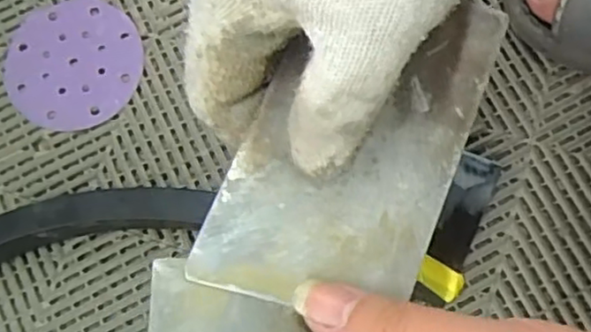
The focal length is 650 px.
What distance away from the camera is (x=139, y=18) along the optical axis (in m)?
0.68

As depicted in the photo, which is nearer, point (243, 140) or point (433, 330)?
point (433, 330)

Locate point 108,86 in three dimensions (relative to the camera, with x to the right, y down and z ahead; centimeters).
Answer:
(-18.8, -8.0, 66.1)

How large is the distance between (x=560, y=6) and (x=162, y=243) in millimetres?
435

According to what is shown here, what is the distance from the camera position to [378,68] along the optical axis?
0.628 feet

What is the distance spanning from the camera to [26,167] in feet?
2.13

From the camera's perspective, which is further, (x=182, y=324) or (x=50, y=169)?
(x=50, y=169)

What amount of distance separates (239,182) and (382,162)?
0.05m

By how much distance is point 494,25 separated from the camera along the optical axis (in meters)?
0.25

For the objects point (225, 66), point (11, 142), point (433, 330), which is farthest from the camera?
point (11, 142)

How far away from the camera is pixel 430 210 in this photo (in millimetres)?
231

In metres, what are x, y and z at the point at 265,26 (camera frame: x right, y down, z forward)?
(-0.010, -0.045, 0.209)

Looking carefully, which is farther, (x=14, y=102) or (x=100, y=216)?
(x=14, y=102)

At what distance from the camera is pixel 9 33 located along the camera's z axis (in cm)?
67.7

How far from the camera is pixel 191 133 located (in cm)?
65.3

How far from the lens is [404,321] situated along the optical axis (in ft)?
0.64

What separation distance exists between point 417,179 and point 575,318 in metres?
0.42

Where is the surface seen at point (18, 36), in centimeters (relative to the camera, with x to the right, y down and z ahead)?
(-28.3, -13.3, 67.5)

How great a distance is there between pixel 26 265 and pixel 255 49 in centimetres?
49.5

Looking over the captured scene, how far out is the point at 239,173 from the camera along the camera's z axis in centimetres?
22.9

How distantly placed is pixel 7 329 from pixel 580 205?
547mm

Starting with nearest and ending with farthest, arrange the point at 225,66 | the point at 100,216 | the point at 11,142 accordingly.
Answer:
the point at 225,66 → the point at 100,216 → the point at 11,142

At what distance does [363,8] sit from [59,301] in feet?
1.73
